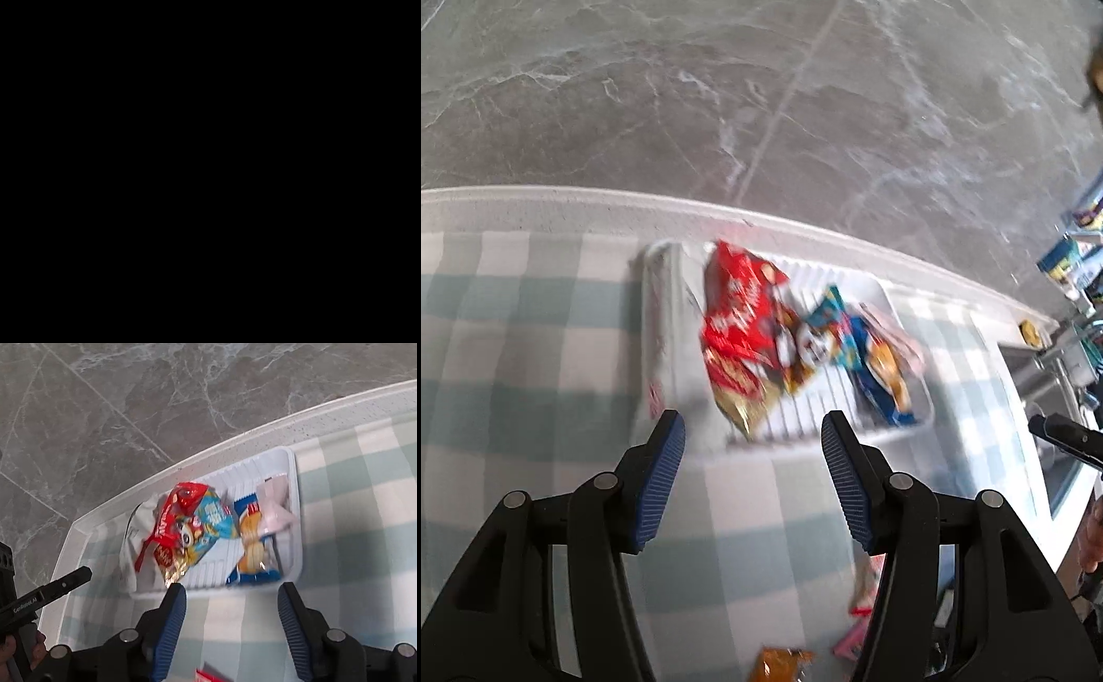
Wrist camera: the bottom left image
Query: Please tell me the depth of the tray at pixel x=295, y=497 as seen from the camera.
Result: roughly 24.7 cm
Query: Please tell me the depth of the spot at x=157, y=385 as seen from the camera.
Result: roughly 28.1 cm
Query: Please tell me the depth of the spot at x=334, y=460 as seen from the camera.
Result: roughly 27.0 cm
